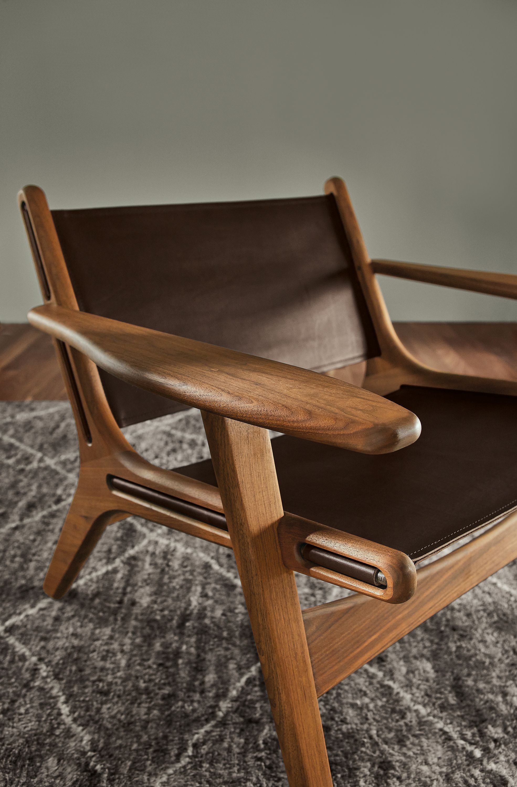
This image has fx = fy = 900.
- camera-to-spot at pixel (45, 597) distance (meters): 1.50
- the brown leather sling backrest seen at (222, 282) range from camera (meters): 1.47
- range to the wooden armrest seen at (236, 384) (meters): 0.88
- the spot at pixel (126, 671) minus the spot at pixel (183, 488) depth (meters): 0.20
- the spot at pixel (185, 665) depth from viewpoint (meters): 1.33
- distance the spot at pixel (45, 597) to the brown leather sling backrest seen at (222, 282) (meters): 0.60
